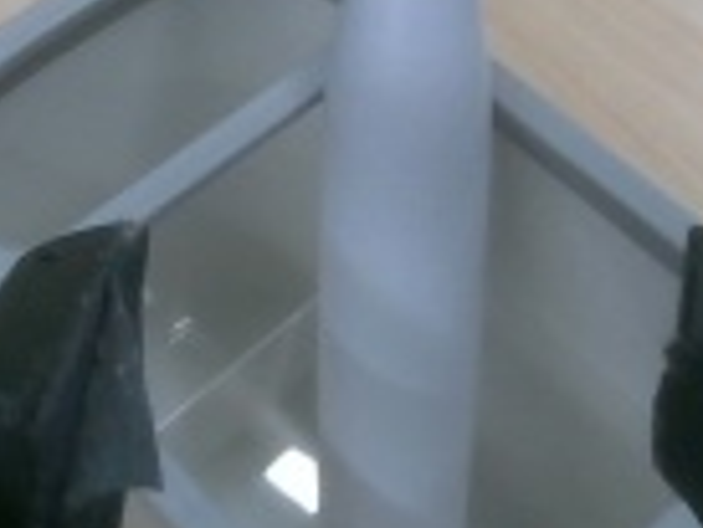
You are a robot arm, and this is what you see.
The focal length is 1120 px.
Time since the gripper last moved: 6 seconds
**Question:** Which of pixel (x=146, y=99) or the point seen at (x=402, y=130) is the shorter distance from the camera?
**Answer:** The point seen at (x=402, y=130)

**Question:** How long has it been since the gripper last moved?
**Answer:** 6 seconds

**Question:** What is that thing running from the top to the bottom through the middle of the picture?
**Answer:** It's a smooth, pale bluish-grey object that looks like a tube or post.

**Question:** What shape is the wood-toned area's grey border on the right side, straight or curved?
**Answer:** Straight, running diagonally

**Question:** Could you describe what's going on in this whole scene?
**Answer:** This is a blurry close-up with dark gripper fingers at the left and right edges and a pale bluish-grey object between them. Behind it are grey compartments separated by lighter strips, with a light wood-toned surface showing in the upper corner.

